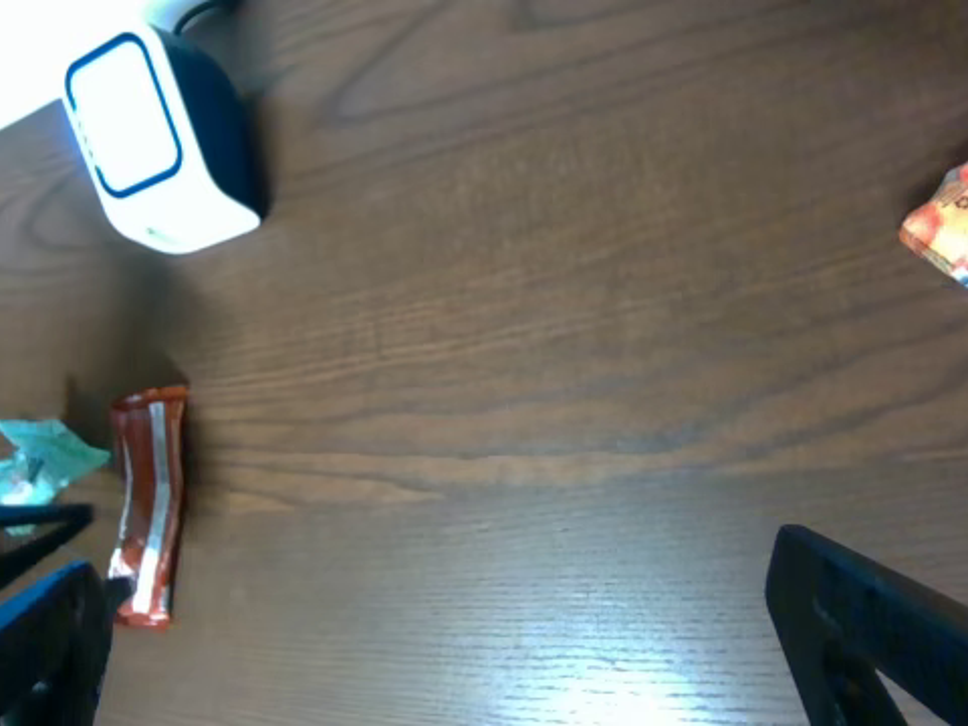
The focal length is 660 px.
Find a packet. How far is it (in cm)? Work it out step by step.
Location: (148, 414)
Edges: (140, 625), (149, 390)
Size in pixels = sqrt((149 - 140)^2 + (625 - 390)^2) = 235 px
Physical size ≈ 16.8 cm
Depth = focal length * physical size / size in pixels = 660 * 16.8 / 235 = 47.2 cm
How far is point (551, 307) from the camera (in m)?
0.346
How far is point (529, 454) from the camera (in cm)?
34.9
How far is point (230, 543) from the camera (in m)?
0.441
